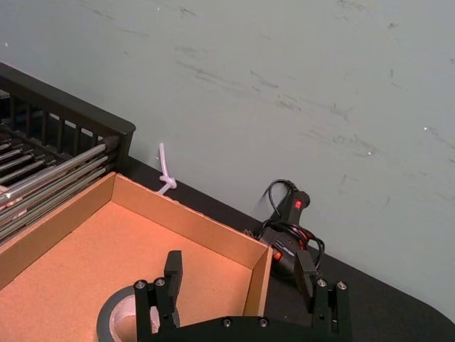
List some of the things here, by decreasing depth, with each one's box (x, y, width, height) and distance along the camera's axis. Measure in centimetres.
white plastic hook: [158, 142, 19, 53], 38.9 cm
black dish rack: [0, 63, 136, 180], 34.5 cm
cardboard box: [0, 173, 272, 168], 23.6 cm
gray tape roll: [97, 286, 83, 56], 21.7 cm

